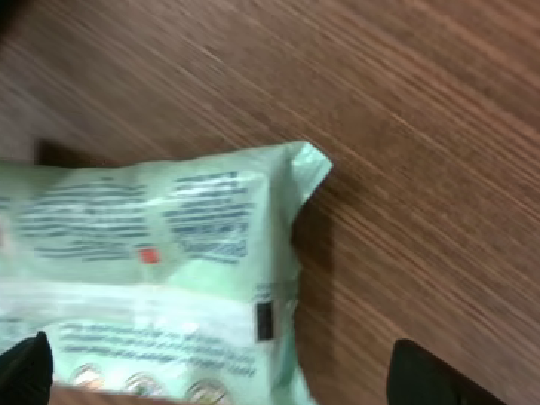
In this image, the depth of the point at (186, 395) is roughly 138 millimetres.
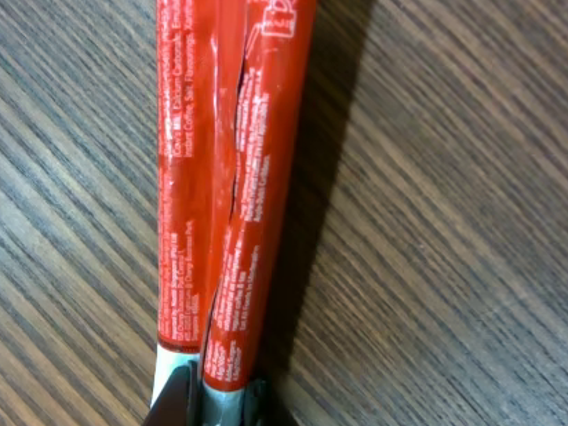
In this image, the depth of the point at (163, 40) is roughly 79 millimetres.
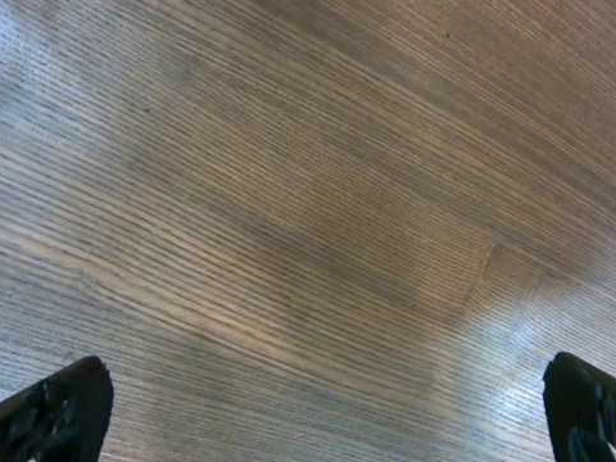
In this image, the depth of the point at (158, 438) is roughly 173 millimetres.
